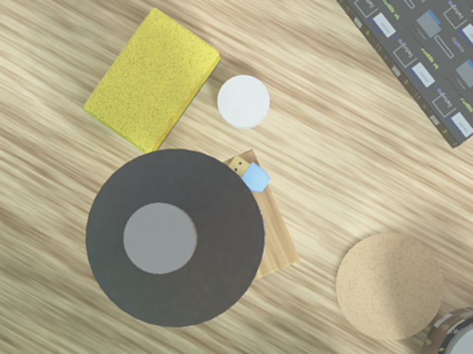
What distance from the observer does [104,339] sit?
0.964m

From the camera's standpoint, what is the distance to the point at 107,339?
964 mm

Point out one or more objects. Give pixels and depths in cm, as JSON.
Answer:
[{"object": "plug", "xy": [250, 174], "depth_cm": 78.5}, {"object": "sponge", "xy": [152, 82], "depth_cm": 93.7}]

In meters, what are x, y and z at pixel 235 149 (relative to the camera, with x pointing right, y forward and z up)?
(-0.001, 0.969, 0.024)

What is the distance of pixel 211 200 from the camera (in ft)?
1.730

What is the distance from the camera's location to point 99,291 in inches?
38.05

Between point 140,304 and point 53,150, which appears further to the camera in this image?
point 53,150

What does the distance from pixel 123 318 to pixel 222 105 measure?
199mm

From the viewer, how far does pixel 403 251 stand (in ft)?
3.138

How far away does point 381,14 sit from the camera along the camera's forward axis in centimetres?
93.3

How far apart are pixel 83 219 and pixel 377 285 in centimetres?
25.5

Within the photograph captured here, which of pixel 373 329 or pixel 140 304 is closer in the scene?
pixel 140 304

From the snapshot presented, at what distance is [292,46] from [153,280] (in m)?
0.492

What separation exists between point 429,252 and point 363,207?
0.216 feet

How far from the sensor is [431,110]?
93.0 cm

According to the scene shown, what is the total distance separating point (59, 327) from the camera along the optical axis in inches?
38.03

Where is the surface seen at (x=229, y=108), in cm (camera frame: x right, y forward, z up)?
(-0.6, 95.2, 5.7)
